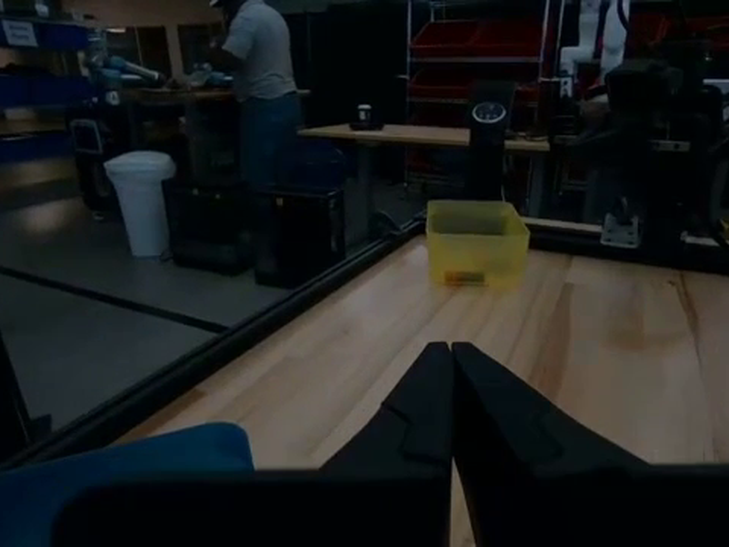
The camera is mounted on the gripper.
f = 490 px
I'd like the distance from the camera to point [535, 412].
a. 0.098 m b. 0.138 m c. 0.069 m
c. 0.069 m
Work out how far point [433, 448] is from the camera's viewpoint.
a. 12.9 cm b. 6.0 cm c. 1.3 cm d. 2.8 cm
b. 6.0 cm
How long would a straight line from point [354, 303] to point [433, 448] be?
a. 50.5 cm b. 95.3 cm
a. 50.5 cm
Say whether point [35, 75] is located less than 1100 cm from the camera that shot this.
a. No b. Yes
b. Yes
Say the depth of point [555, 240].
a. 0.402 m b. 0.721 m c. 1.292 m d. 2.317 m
b. 0.721 m
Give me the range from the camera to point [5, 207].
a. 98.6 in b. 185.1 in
b. 185.1 in
